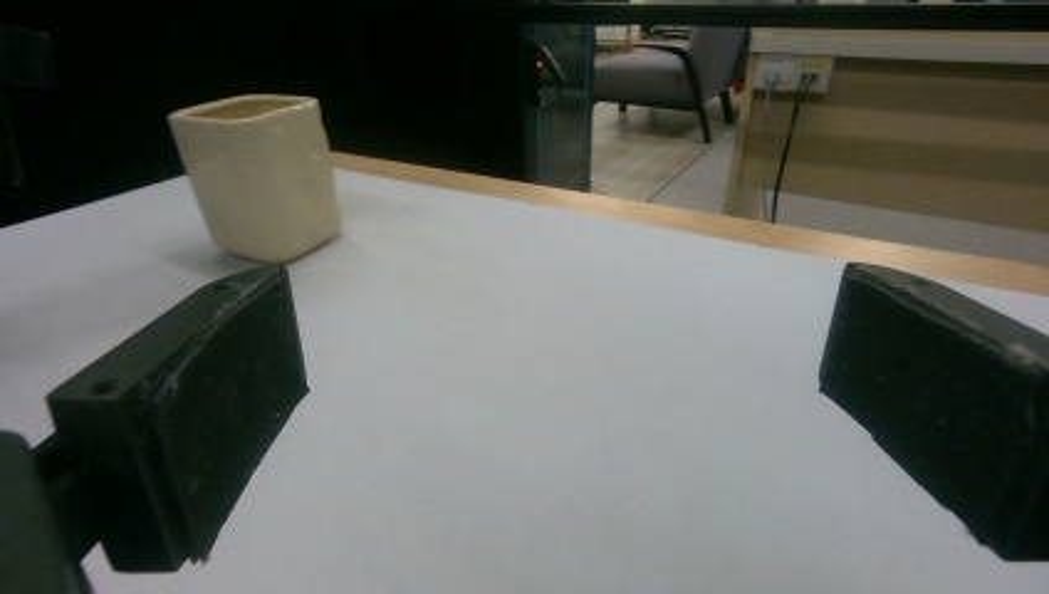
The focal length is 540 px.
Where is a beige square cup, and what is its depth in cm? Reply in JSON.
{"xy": [248, 137], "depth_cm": 35.4}
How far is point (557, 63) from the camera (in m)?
1.74
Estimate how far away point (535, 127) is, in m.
1.70
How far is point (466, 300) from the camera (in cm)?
35.6
